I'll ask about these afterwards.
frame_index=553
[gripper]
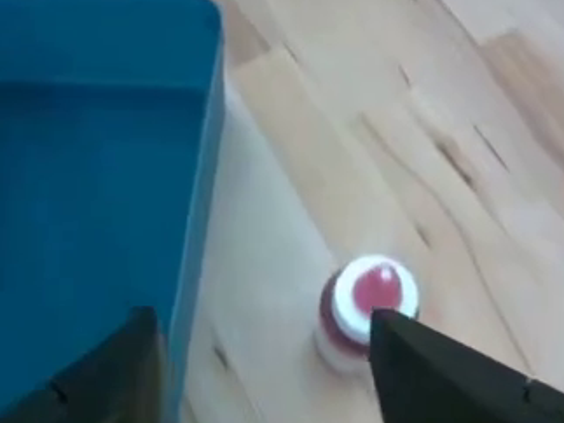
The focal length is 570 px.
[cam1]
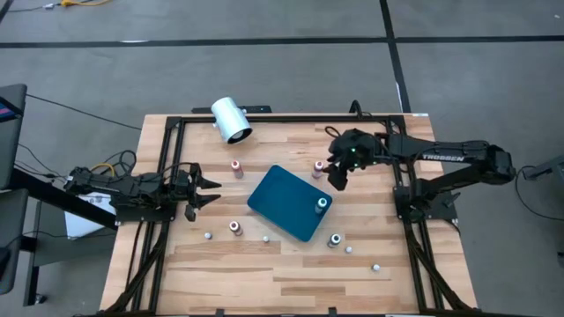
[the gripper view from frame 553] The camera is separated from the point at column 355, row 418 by 26.6 centimeters.
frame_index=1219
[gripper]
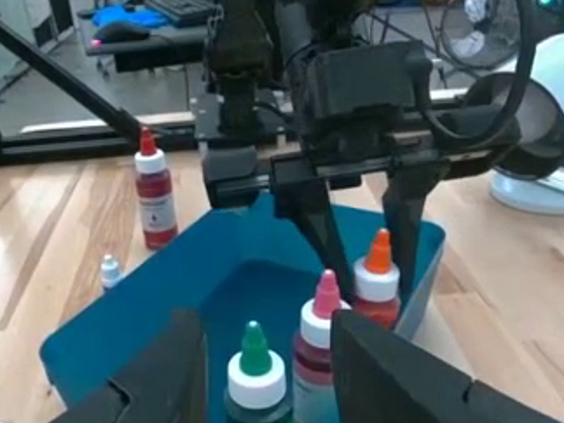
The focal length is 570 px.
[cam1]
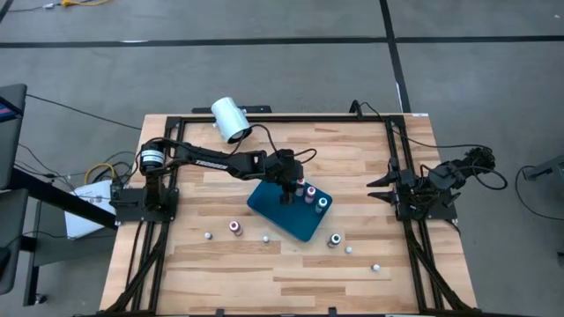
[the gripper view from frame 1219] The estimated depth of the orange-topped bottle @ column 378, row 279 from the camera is 32.6 centimeters.
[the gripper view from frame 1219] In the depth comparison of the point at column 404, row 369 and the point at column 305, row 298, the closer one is the point at column 404, row 369.
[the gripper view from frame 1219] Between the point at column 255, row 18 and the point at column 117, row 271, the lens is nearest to the point at column 117, row 271.
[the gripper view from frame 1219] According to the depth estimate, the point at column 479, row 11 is 411.8 centimeters from the camera.
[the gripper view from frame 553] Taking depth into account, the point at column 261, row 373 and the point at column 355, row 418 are 4.8 centimeters apart.
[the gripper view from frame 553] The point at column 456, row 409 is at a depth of 7.7 centimeters.
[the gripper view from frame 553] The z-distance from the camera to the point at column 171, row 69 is 32.1 centimeters.
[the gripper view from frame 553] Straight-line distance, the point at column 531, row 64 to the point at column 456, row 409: 29.9 centimeters.
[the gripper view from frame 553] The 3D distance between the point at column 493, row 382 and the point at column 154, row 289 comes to 23.4 centimeters.
